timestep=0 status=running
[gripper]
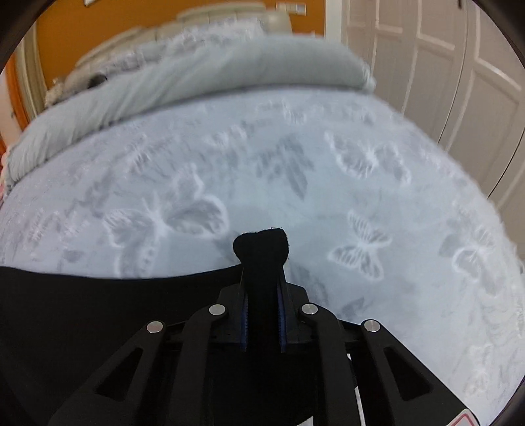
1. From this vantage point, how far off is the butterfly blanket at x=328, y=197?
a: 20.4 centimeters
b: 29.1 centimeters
a
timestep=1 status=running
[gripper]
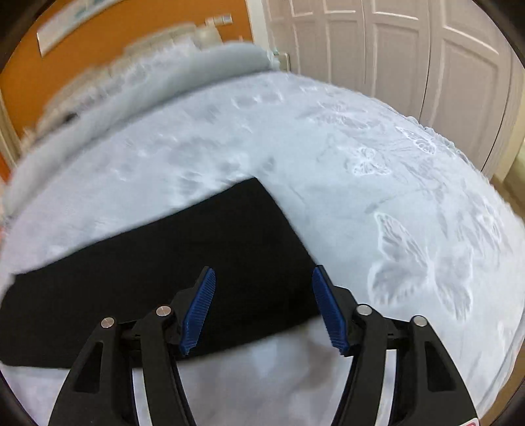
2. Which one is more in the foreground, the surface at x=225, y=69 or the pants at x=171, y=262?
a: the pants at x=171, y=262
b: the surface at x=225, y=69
a
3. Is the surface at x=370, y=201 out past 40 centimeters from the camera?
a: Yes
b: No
b
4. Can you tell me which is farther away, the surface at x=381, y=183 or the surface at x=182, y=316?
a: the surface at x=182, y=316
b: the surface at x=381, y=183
b
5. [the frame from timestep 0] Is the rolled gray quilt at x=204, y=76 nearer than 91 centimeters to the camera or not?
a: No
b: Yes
b
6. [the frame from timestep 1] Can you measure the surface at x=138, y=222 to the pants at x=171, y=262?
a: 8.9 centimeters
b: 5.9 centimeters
a
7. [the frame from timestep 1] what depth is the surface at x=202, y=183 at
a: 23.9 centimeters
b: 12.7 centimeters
a
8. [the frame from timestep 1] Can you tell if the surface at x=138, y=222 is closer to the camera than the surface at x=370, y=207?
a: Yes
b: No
b
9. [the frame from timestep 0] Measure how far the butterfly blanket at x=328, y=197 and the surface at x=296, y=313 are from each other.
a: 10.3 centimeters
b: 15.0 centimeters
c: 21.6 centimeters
b
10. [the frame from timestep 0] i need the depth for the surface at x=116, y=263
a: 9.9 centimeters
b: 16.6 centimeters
b
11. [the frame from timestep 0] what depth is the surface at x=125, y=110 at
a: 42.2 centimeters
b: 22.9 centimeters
a
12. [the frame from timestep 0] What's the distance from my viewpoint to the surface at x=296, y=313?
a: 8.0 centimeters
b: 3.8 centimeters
a
